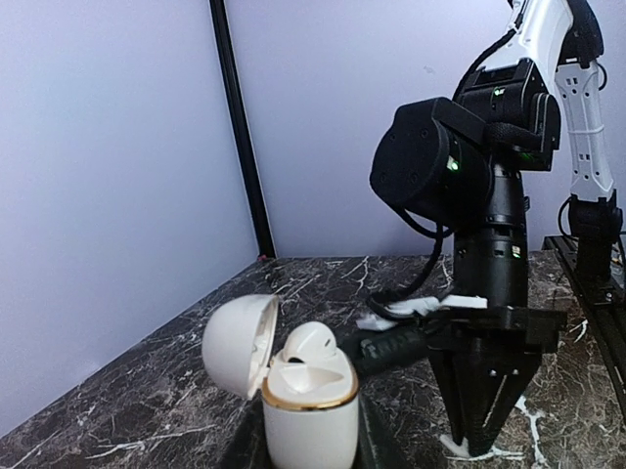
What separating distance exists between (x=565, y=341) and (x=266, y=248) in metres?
0.781

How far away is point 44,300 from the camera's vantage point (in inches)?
16.52

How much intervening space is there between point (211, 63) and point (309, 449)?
0.921 metres

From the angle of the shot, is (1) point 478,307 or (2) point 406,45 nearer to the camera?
(1) point 478,307

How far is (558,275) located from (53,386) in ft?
2.858

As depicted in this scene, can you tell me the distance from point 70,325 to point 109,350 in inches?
3.59

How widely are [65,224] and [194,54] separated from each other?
0.527 meters

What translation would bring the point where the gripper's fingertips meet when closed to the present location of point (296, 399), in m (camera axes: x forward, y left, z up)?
(-0.028, 0.004, 0.020)

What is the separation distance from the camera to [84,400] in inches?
14.94

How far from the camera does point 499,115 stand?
20.6 centimetres

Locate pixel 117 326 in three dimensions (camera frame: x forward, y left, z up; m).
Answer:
(0.542, 0.348, -0.169)

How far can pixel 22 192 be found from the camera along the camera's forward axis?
15.46 inches

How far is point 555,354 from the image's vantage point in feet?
0.991

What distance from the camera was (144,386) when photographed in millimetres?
410

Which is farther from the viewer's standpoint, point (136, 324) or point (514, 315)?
point (136, 324)

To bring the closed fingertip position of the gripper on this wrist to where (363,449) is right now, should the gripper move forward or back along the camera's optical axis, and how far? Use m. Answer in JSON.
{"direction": "back", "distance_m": 0.026}

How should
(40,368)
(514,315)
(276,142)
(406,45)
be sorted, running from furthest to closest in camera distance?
1. (276,142)
2. (406,45)
3. (40,368)
4. (514,315)

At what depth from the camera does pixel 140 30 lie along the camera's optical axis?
578mm

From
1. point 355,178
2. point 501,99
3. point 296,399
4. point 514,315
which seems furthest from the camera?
point 355,178

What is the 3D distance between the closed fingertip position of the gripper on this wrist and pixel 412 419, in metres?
0.254

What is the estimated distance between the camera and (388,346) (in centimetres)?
17.1

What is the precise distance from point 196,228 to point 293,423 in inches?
28.48

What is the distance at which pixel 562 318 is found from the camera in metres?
0.161

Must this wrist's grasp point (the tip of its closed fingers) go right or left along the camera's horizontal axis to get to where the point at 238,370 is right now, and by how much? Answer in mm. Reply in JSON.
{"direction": "left", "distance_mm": 17}

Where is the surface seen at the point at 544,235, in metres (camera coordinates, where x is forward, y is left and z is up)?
(0.621, -0.536, 0.000)

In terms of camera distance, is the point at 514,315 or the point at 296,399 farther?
the point at 514,315

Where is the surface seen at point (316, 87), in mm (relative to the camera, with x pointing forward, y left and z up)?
(756, -27, 358)
